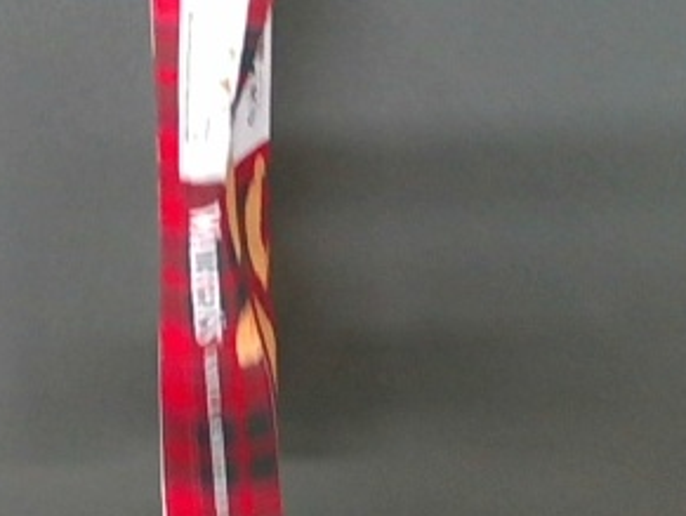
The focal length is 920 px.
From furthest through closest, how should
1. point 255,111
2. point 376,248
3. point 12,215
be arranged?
point 376,248 > point 12,215 > point 255,111

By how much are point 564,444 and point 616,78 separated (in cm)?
16.0

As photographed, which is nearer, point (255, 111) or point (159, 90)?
point (159, 90)

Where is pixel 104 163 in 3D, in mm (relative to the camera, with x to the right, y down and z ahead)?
(-97, -38, 362)

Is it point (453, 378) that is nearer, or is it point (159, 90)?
point (159, 90)

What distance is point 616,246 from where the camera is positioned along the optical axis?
402mm

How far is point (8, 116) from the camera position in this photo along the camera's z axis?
0.35 m

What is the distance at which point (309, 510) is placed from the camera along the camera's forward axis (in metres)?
0.42

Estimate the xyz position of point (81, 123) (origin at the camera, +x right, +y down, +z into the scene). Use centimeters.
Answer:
(-10.5, -5.4, 35.6)

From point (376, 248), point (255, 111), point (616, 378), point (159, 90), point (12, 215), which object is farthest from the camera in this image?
point (616, 378)

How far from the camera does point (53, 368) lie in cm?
38.4

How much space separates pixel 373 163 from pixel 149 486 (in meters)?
0.18

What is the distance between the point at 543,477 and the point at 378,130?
177 millimetres

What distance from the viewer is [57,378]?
38.6 cm

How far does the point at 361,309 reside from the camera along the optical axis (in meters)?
0.40

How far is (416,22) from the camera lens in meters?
0.36

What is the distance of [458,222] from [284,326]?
84mm

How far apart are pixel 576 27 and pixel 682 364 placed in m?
0.15

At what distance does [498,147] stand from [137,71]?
14.7 centimetres

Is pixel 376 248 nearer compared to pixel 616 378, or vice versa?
pixel 376 248

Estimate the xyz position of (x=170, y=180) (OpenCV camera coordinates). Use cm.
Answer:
(-5.1, -2.3, 26.5)

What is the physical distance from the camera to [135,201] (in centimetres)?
36.8

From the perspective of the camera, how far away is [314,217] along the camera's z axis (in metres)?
0.38
